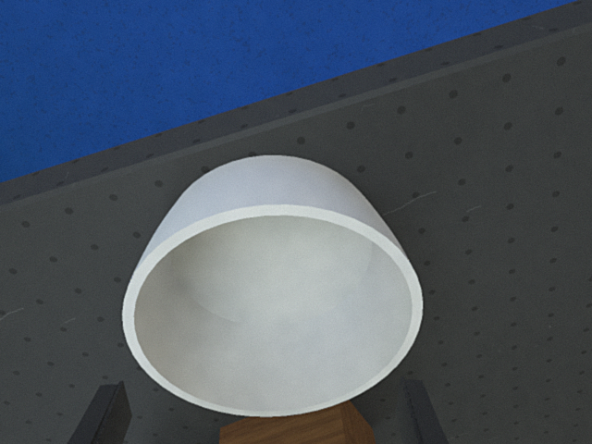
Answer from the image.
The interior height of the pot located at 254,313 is 4.2 centimetres.
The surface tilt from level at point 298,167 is 80 deg.
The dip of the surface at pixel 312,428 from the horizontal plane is 90 deg.
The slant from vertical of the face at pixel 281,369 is 8 deg.
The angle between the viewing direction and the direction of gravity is 35 deg.
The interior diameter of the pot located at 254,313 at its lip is 9.8 centimetres.
